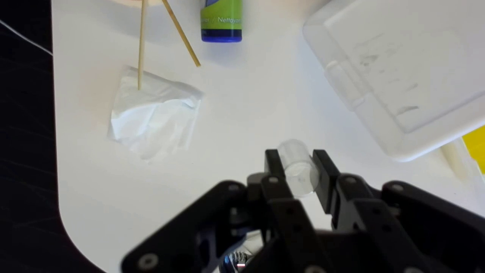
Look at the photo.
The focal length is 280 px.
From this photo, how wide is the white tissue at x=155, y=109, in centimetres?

about 11.3 centimetres

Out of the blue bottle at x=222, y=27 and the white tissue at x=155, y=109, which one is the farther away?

the white tissue

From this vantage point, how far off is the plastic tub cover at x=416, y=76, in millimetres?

about 301 millimetres

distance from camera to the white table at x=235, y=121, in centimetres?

about 40.5 centimetres

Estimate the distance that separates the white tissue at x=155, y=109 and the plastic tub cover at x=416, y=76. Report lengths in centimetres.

about 32.4 centimetres

